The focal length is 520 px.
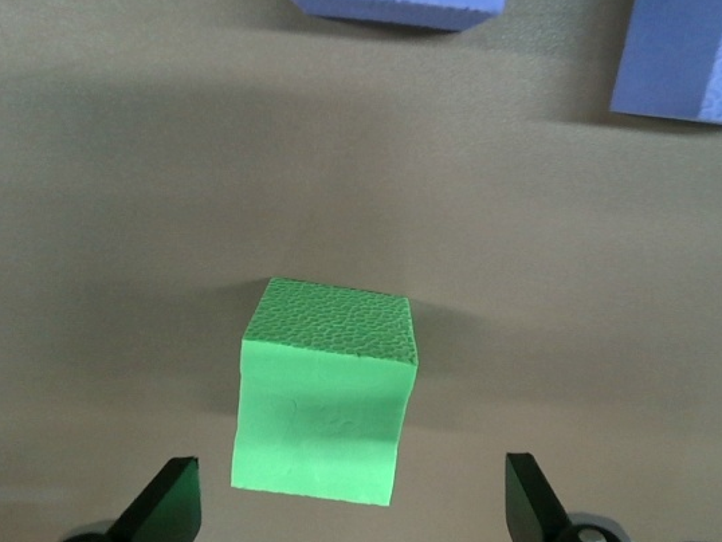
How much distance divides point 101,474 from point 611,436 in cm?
25.5

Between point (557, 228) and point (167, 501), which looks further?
point (557, 228)

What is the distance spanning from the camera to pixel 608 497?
0.867 ft

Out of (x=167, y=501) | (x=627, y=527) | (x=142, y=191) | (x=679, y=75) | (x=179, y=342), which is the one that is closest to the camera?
(x=167, y=501)

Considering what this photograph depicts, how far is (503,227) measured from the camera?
0.217 metres

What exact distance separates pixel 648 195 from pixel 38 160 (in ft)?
0.818

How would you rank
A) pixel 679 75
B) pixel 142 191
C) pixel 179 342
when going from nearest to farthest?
pixel 679 75, pixel 142 191, pixel 179 342

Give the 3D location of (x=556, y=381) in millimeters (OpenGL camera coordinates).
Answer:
(93, -53, -241)

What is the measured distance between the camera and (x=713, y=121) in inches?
5.77

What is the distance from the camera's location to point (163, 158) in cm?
21.1

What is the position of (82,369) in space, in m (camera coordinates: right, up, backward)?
(-0.127, -0.045, -0.243)

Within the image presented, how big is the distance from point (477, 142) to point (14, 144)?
183 millimetres

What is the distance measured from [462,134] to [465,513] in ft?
0.634

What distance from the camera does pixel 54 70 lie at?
0.201 metres

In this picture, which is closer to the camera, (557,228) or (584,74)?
(584,74)

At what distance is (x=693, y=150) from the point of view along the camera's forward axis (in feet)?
0.671

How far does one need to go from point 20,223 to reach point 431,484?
223 millimetres

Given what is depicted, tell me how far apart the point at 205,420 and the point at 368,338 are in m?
0.111

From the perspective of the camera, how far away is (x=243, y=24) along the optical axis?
0.194 meters

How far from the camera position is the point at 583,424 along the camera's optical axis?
0.818 ft

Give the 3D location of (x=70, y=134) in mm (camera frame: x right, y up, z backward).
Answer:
(-114, 53, -208)

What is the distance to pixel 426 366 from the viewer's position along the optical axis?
0.789 ft

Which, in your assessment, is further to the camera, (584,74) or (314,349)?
(584,74)
